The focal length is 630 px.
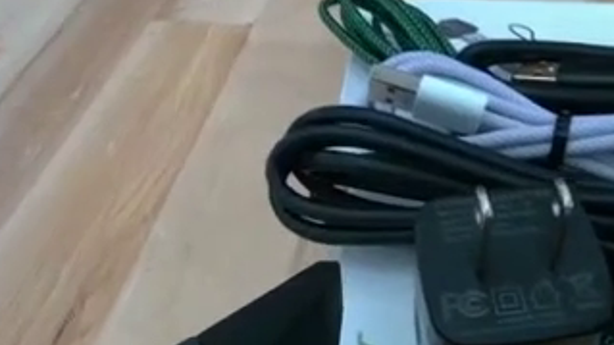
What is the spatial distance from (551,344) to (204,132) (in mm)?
151

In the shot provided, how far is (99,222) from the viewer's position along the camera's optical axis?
7.81 inches

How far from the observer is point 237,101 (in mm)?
229

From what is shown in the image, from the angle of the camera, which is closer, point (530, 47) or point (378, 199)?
point (378, 199)

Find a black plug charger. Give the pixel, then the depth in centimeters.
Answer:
[511,309], 9.7 centimeters

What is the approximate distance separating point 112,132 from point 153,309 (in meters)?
0.077

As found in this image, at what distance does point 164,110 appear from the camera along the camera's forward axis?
0.758 feet

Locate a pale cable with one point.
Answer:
(586, 126)

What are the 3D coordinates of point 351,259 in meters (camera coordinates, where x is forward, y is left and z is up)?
(0.154, -0.011, -0.021)

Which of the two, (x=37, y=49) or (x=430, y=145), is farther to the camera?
(x=37, y=49)

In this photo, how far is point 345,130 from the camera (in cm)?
14.7

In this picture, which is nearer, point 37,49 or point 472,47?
point 472,47

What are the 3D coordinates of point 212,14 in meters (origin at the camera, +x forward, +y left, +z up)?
(0.271, 0.037, 0.065)

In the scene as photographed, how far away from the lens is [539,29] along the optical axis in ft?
0.689

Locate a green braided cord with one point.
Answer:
(372, 22)

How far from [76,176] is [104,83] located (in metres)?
0.046

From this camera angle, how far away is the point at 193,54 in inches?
9.94

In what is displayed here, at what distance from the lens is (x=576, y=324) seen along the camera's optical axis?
0.094 metres

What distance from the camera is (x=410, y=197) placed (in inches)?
5.65

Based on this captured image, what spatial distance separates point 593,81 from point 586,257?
0.077 metres
